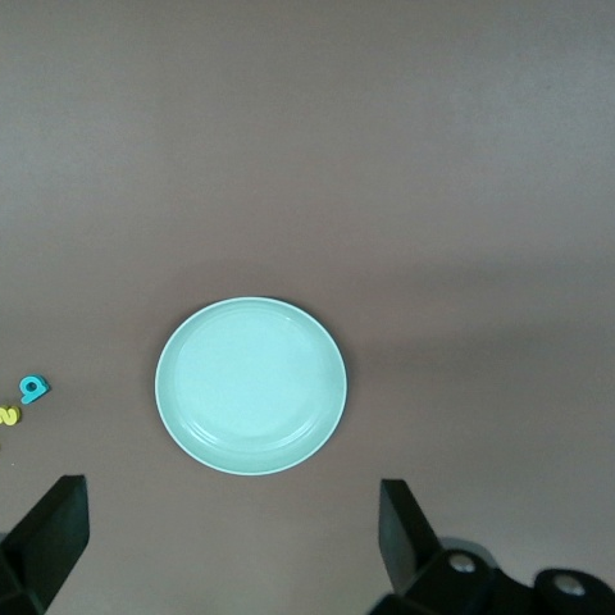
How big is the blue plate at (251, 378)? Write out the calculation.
True span ≈ 19.8 cm
Edge pixels: (155, 386), (346, 386)
Apparent span = 346 - 155 = 191 px
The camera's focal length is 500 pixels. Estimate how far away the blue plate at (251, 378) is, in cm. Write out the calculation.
Depth = focal length · true span / apparent span = 500 · 19.8 / 191 = 51.8 cm
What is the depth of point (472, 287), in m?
0.516
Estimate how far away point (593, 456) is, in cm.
56.6
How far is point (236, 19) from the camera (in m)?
0.453
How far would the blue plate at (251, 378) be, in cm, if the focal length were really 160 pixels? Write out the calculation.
Depth = focal length · true span / apparent span = 160 · 19.8 / 191 = 16.6 cm
